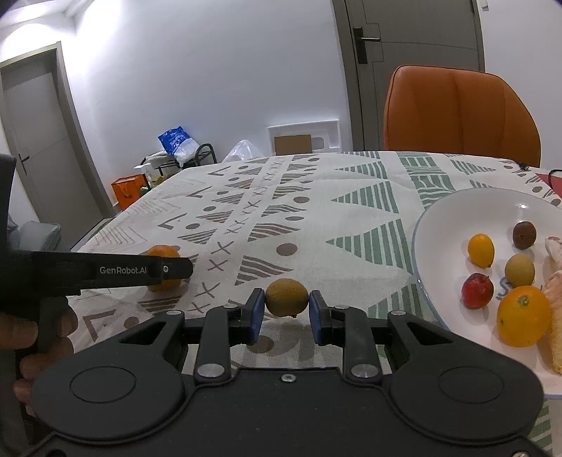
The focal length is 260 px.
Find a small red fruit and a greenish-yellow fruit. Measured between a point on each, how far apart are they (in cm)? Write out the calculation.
Small red fruit: at (477, 292), depth ~ 13.5 cm
Greenish-yellow fruit: at (285, 295), depth ~ 13.2 cm
Difference in the image plane ~ 12.4 cm
Depth difference = 13.5 - 13.2 = 0.3 cm
Distance = sqrt(difference in the image plane**2 + depth difference**2) = sqrt(12.4**2 + 0.3**2) = 12.4 cm
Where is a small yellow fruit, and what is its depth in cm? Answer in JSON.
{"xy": [481, 246], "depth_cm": 16.3}
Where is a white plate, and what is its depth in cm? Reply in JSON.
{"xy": [443, 230], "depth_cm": 18.3}
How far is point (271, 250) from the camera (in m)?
0.240
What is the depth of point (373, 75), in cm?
127.5
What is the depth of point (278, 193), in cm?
33.4
